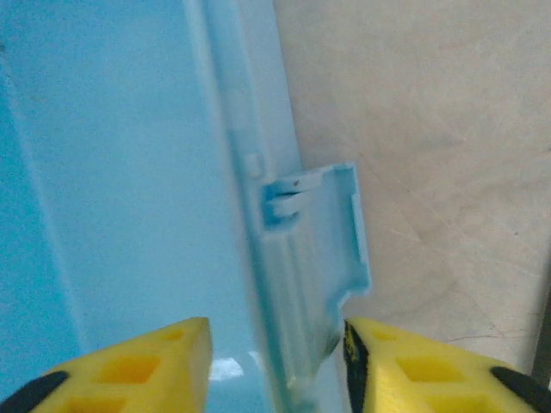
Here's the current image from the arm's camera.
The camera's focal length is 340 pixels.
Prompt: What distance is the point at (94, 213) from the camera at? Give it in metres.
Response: Roughly 0.163 metres.

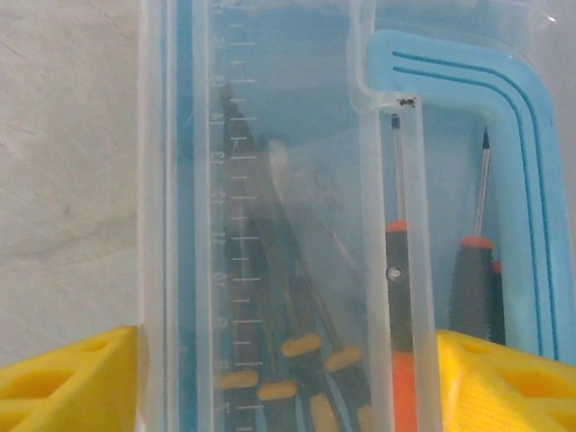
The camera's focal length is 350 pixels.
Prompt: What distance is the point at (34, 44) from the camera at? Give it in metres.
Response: Roughly 0.211 metres.

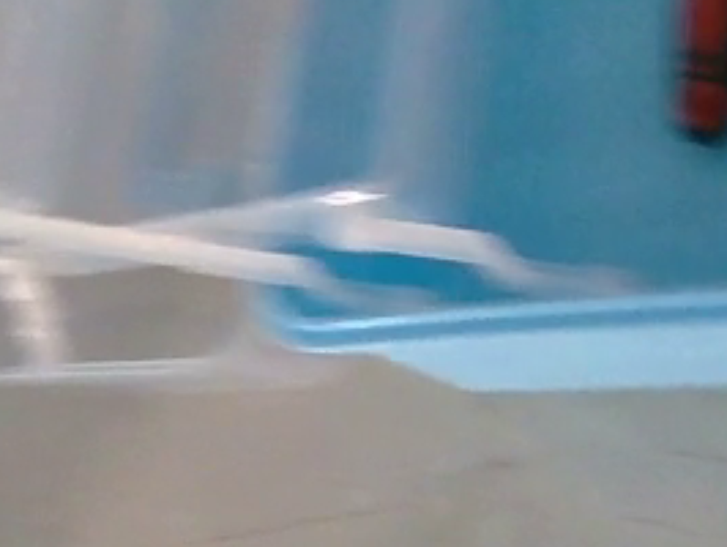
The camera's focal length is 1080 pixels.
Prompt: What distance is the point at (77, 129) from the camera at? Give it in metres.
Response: Roughly 0.447 metres.

